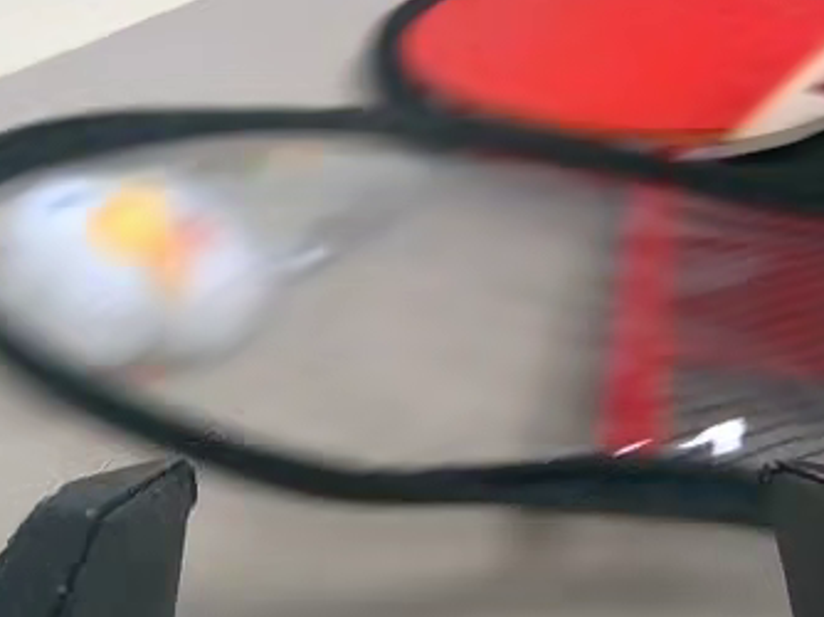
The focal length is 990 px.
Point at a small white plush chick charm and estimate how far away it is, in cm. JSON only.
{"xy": [119, 270], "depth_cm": 20.9}
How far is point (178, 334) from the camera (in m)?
0.224
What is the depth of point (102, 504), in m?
0.079
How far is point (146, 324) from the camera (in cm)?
21.5
